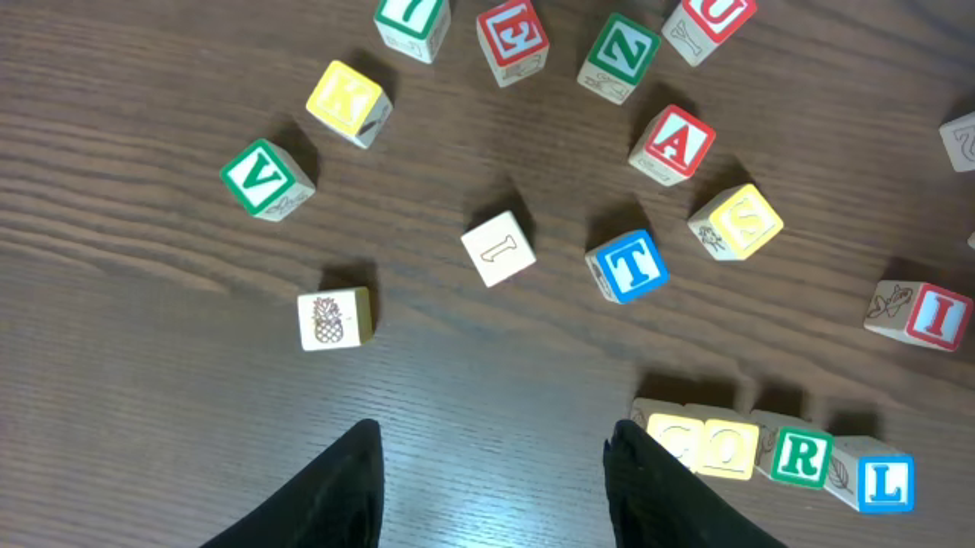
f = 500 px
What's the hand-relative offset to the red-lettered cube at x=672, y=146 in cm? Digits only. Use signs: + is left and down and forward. [-9.5, -1.9, 18.9]
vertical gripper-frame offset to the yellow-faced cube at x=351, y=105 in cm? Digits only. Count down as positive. -3.9
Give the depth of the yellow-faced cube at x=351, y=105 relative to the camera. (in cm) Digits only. 25.4
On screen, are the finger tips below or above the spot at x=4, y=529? above
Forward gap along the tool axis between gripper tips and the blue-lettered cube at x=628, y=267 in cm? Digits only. 16.3
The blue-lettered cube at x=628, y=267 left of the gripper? no
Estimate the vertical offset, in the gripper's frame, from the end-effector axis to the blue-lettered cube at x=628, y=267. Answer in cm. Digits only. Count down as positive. 3.8
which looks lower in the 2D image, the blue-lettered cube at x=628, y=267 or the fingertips the fingertips
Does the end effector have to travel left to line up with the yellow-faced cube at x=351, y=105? yes
